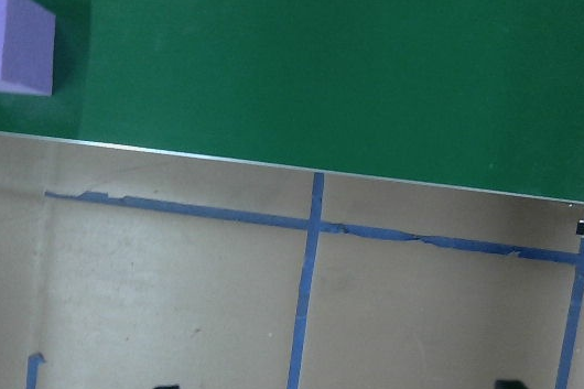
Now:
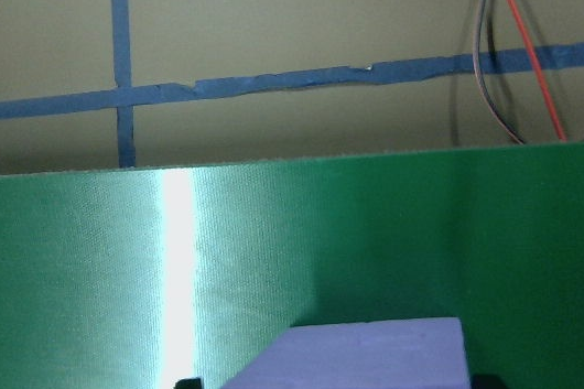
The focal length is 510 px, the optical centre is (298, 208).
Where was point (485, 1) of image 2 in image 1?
out of view
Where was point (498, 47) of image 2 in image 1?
out of view
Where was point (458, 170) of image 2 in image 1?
[576, 0]
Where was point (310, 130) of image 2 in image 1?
out of view
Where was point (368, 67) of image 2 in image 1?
out of view
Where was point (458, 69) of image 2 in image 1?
out of view
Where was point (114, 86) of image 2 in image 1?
out of view
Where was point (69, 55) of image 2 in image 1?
out of view
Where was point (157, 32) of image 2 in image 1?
out of view
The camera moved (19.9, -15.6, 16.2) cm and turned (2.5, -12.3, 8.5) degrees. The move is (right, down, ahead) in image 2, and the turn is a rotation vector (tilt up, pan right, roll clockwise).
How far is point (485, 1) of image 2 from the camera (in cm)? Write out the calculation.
Same point in image 1: out of view, so can't triangulate
Depth by eye ≈ 22.3 cm
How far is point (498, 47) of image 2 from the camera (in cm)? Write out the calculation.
Same point in image 1: out of view, so can't triangulate
Depth by eye ≈ 22.3 cm
